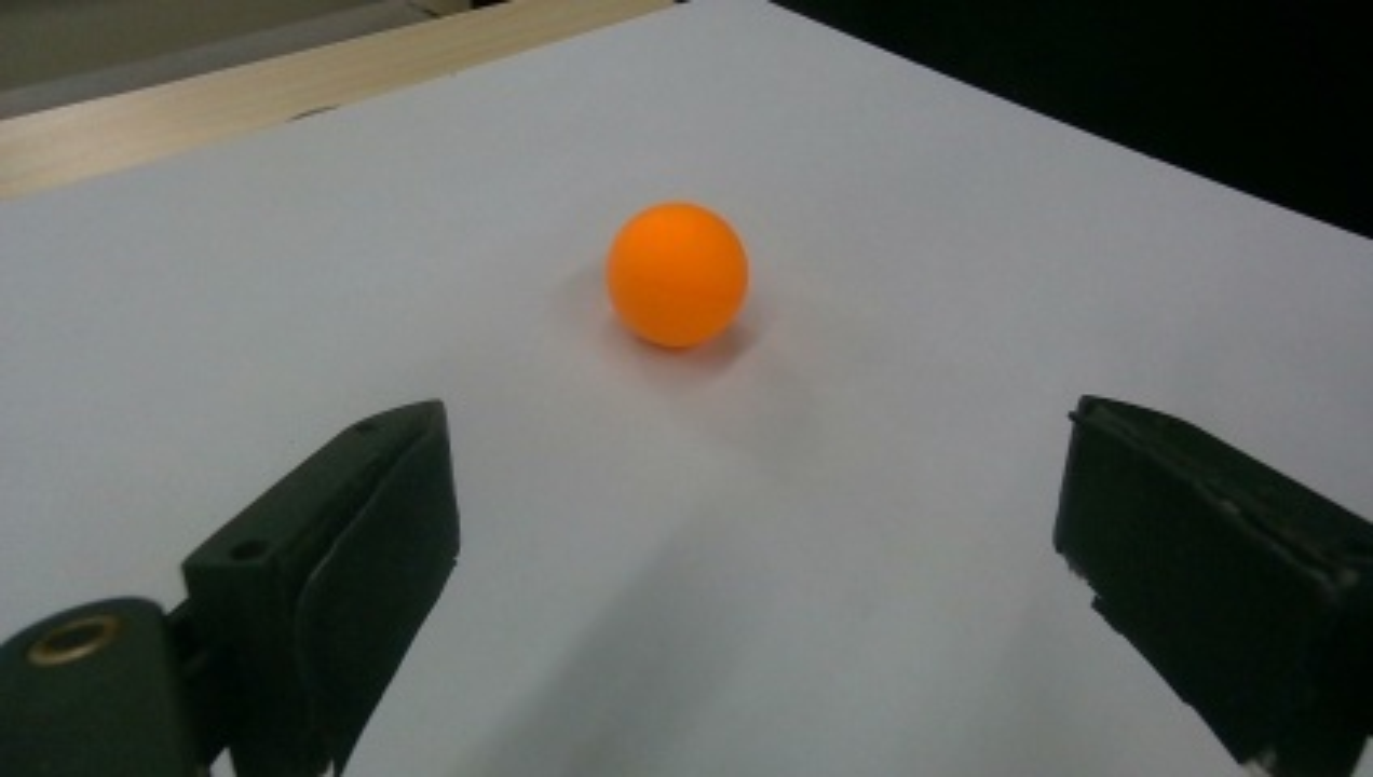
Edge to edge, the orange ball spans 3.7 cm.
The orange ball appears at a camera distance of 18.2 cm.
